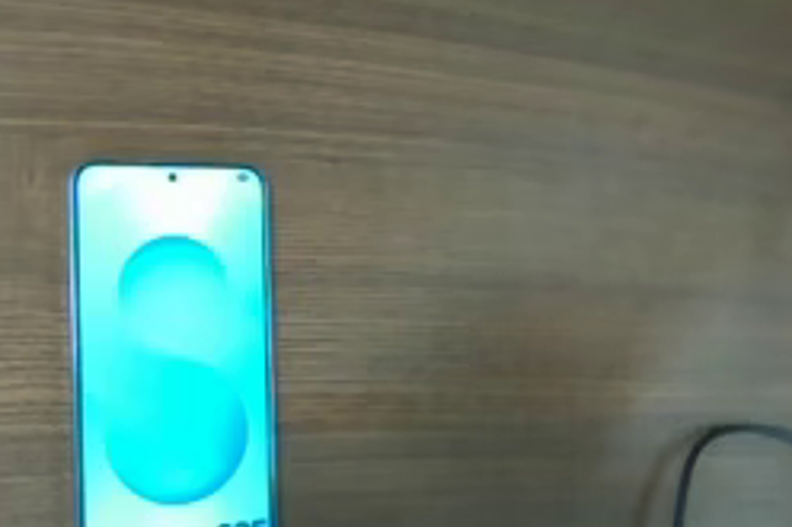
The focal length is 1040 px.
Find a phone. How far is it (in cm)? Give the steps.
Position in the image: (170, 308)
Opposite edges: (76, 374), (271, 369)
Apparent size = sqrt((271 - 76)^2 + (374 - 369)^2) = 195 px
Actual size: about 6.9 cm
Depth = focal length * actual size / apparent size = 1040 * 6.9 / 195 = 36.8 cm
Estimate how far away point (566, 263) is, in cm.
44.7
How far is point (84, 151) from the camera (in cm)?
36.3
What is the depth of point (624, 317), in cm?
45.8
